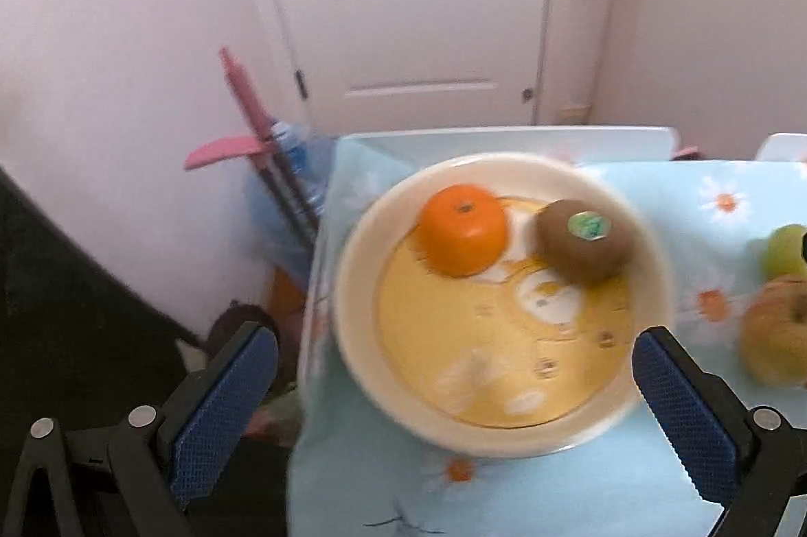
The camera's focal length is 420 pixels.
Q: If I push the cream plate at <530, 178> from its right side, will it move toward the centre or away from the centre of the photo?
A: toward the centre
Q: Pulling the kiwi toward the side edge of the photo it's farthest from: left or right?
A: left
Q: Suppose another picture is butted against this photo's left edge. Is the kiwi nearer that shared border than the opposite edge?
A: no
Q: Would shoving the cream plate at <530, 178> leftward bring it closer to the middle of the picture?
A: yes
